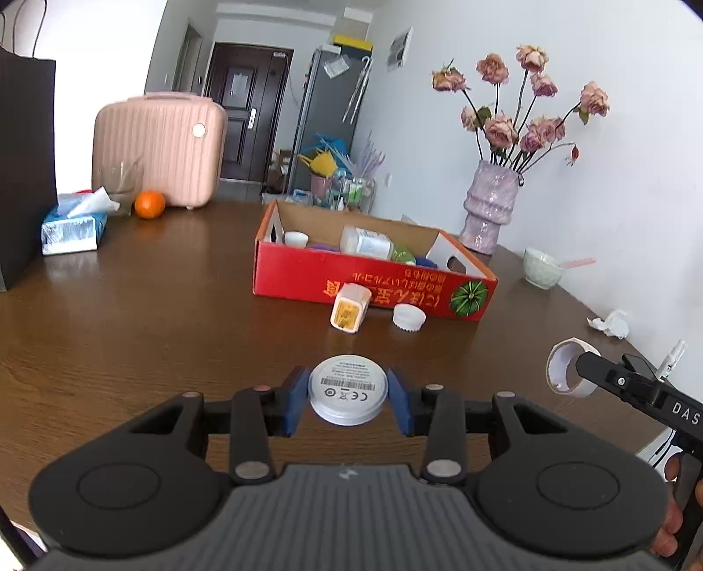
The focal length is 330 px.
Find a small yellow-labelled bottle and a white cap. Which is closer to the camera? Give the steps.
Small yellow-labelled bottle: at (349, 308), depth ≈ 35.6 cm
White cap: at (409, 317), depth ≈ 39.5 cm
Depths: 35.6 < 39.5
Closer to the camera: small yellow-labelled bottle
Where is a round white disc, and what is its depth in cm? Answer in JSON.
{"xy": [348, 389], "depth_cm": 12.9}
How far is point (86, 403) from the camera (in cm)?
18.8
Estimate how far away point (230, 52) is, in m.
3.529
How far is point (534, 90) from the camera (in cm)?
52.6
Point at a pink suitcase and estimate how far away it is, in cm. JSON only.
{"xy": [161, 149], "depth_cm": 54.6}
